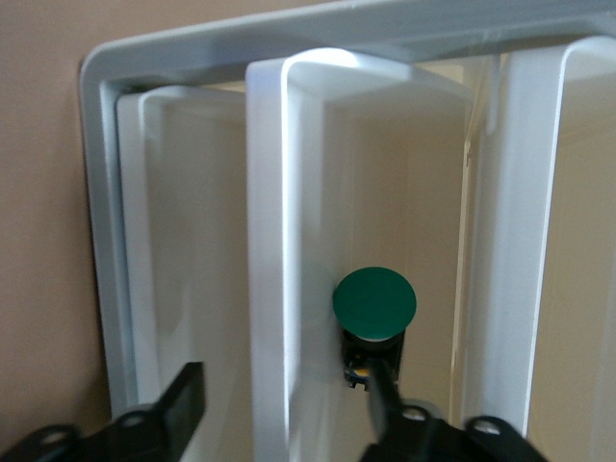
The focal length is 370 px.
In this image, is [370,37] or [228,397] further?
[228,397]

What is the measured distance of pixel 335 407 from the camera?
18.1 cm

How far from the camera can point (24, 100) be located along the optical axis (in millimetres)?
124

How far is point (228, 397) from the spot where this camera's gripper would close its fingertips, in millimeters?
60

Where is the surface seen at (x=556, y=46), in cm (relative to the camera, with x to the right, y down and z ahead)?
(6.3, -4.8, 9.4)

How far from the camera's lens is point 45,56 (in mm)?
129

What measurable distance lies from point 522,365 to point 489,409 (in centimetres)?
1.5

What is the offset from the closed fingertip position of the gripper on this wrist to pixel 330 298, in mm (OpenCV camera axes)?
(19, -34, 1)

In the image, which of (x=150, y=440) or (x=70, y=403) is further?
(x=70, y=403)

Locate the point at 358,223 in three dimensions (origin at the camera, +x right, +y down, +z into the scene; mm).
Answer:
(25, -6, 195)

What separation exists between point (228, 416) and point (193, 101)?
16.5 cm

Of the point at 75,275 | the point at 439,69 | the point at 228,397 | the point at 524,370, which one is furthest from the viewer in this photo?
the point at 228,397

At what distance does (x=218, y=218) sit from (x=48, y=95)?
0.266 feet

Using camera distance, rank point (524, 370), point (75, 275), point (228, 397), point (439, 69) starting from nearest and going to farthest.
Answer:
point (524, 370), point (439, 69), point (75, 275), point (228, 397)

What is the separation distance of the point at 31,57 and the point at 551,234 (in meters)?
0.32

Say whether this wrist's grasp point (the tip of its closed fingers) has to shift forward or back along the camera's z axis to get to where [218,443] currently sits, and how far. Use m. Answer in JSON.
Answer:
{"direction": "forward", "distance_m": 0.036}

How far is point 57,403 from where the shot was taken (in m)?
0.14

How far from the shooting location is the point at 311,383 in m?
0.14

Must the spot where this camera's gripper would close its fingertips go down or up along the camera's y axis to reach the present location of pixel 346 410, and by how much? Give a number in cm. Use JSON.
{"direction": "down", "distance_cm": 3.3}

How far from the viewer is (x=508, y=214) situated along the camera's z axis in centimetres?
9.0

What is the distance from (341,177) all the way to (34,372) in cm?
13.6

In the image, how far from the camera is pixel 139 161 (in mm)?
141

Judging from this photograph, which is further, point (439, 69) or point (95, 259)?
point (95, 259)

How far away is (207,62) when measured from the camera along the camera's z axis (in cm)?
12.3

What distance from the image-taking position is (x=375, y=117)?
6.81 inches

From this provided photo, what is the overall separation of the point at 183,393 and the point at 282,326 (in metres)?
0.05

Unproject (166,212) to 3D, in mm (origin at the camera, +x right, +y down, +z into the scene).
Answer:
(-59, -9, 151)
